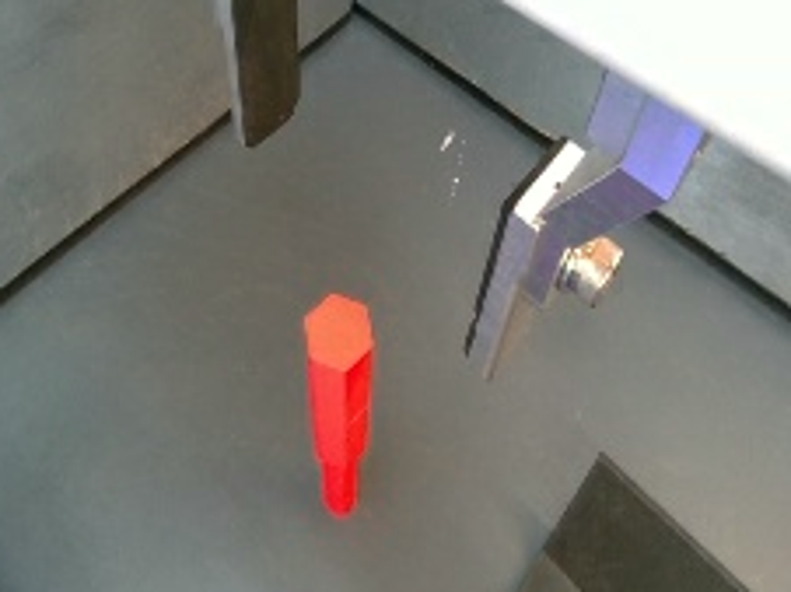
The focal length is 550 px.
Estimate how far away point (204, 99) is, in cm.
35.6
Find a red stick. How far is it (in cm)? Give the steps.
Location: (337, 331)
Edge pixels: (313, 404), (369, 404)
Size in pixels = 369 - 313 = 56 px
Actual size: about 1.9 cm
Depth = focal length * actual size / size in pixels = 550 * 1.9 / 56 = 18.7 cm
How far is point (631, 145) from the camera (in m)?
0.09
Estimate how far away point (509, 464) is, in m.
0.26
